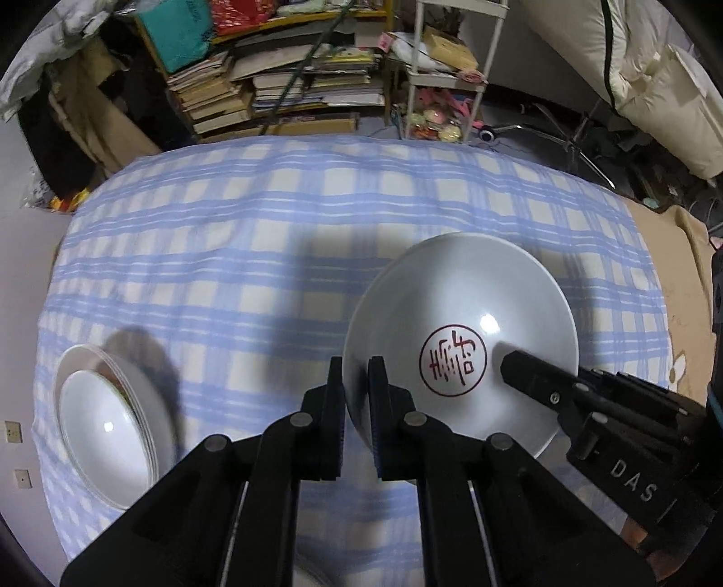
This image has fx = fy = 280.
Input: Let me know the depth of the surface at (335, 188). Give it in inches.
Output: 9.0
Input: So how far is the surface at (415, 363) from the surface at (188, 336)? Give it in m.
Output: 0.171
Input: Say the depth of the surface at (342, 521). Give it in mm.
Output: 148
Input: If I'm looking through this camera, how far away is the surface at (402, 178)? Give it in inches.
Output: 9.1
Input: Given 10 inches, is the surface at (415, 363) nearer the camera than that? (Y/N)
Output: Y
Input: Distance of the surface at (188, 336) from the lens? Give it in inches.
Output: 7.4
